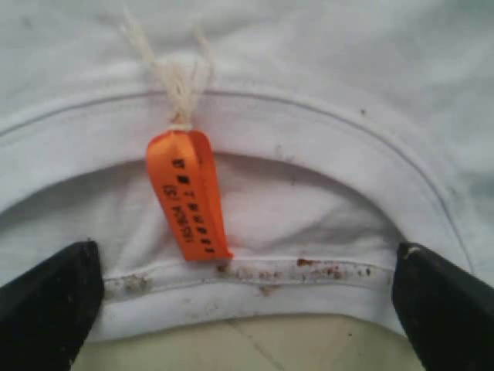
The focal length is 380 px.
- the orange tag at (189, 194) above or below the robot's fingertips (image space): Above.
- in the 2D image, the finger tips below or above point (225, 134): Below.
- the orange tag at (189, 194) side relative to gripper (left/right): Left.
